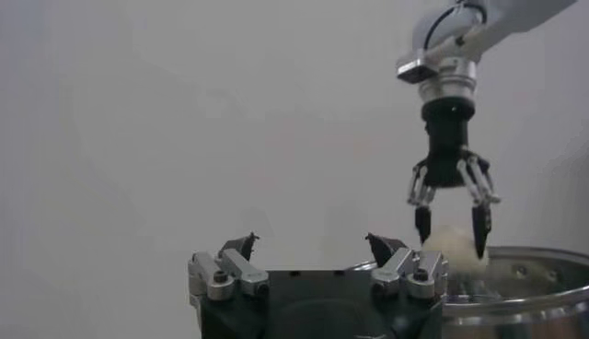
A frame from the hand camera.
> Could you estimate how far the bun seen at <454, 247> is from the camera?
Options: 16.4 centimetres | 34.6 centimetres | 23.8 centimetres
34.6 centimetres
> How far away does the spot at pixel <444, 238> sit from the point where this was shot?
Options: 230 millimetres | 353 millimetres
353 millimetres
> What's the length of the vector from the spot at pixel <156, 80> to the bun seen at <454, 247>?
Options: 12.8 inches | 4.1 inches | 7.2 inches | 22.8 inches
22.8 inches
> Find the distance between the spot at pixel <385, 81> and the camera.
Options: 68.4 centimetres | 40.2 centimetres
68.4 centimetres
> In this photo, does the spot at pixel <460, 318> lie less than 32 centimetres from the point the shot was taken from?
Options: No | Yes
Yes
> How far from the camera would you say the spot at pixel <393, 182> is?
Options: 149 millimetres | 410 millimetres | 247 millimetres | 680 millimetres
680 millimetres
